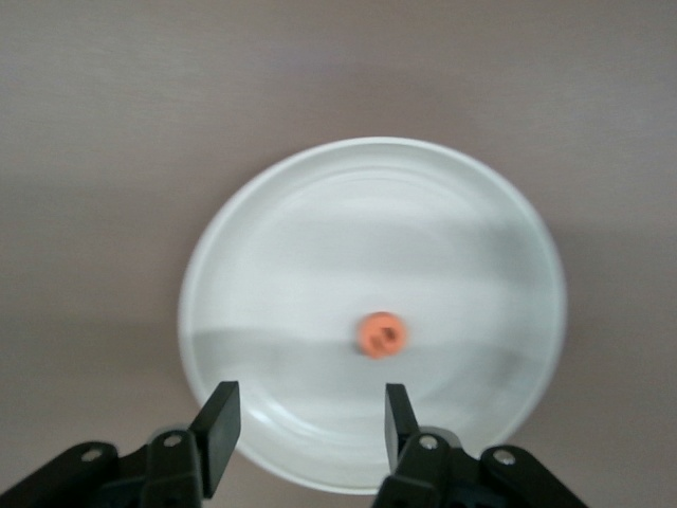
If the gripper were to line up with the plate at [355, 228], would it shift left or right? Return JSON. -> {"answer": "right"}
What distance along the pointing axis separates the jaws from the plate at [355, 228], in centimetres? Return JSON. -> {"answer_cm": 6.5}
